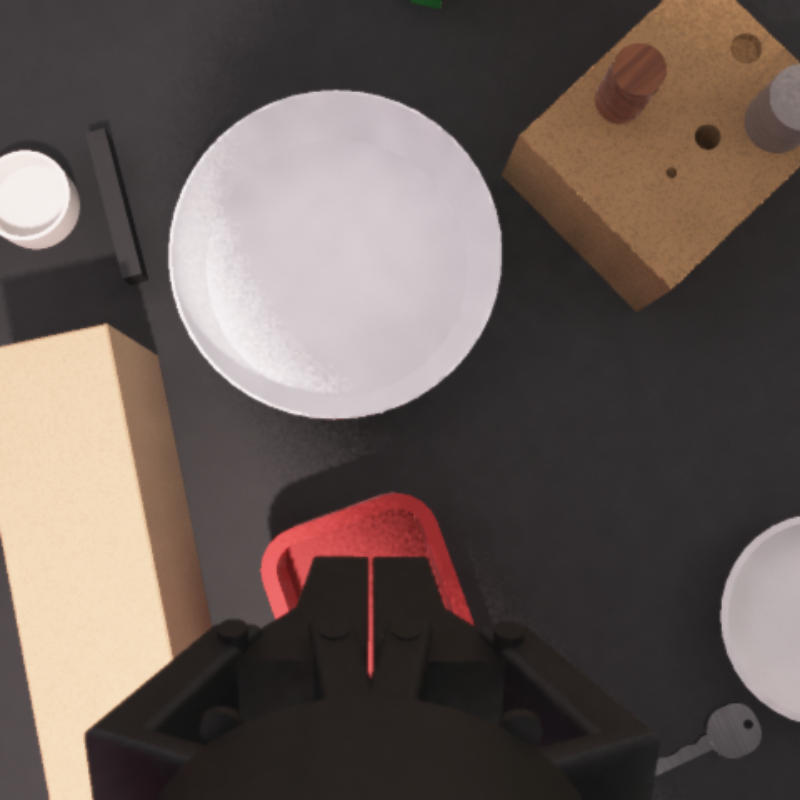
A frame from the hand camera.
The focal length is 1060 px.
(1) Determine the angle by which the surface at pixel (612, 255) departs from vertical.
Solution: ~0 deg
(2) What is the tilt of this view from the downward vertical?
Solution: ~5 deg
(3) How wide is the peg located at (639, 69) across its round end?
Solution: ~20 millimeters
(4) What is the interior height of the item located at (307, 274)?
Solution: ~29 millimeters
